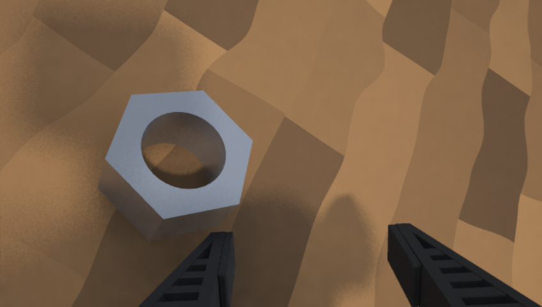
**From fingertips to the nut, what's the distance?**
approx. 53 mm

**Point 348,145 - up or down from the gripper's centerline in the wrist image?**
up

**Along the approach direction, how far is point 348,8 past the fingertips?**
approx. 113 mm

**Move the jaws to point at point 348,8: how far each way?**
right by 27 mm; up by 72 mm

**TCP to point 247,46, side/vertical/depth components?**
left by 21 mm; up by 55 mm; forward by 69 mm

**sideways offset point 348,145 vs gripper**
right by 20 mm

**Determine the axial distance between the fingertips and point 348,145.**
approx. 56 mm

